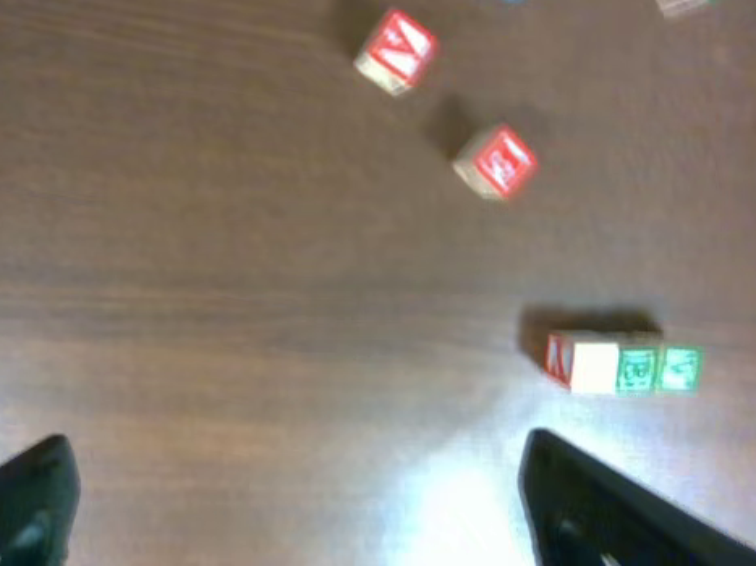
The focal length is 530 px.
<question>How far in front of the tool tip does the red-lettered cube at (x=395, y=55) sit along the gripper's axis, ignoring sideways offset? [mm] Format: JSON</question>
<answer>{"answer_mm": 240}</answer>
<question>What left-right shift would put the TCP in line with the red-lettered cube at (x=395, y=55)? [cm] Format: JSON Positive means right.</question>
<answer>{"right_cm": 5.1}</answer>
